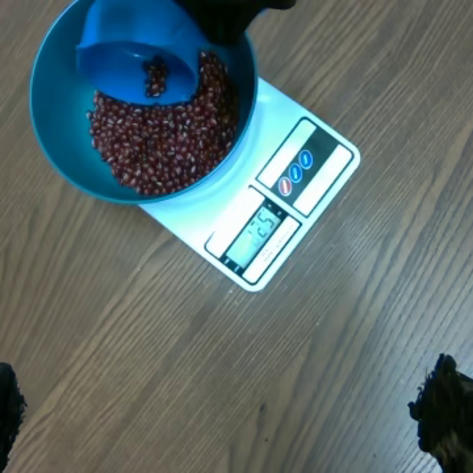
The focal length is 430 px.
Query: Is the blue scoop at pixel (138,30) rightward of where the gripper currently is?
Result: No
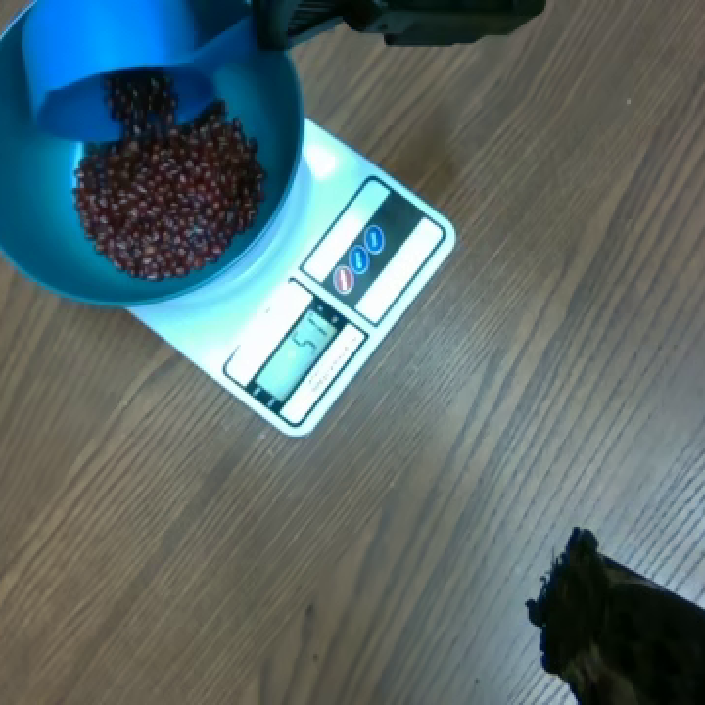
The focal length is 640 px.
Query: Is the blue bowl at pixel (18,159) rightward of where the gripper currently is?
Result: No
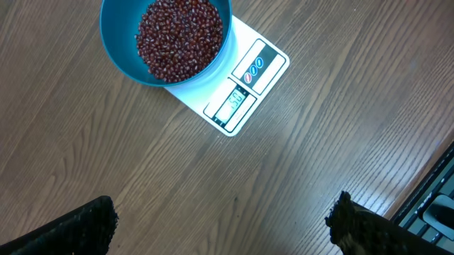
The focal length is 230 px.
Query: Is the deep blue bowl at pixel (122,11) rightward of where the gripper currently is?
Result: No
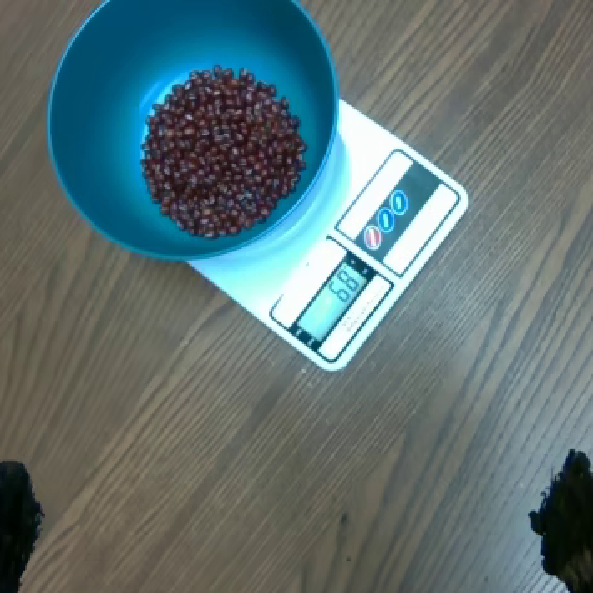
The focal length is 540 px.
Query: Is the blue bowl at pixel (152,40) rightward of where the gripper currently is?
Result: No
